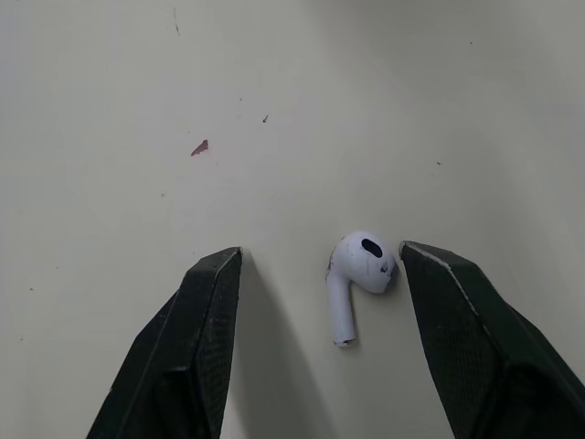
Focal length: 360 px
What depth does the camera see the spot at [309, 285] at? (Unit: cm) Answer: 10.3 centimeters
What depth does the camera see the single white earbud at [356, 277] at? (Unit: cm) Answer: 9.7 centimeters
What's the distance from my viewpoint to the spot at [356, 223]? (Unit: cm) Answer: 10.5 centimeters
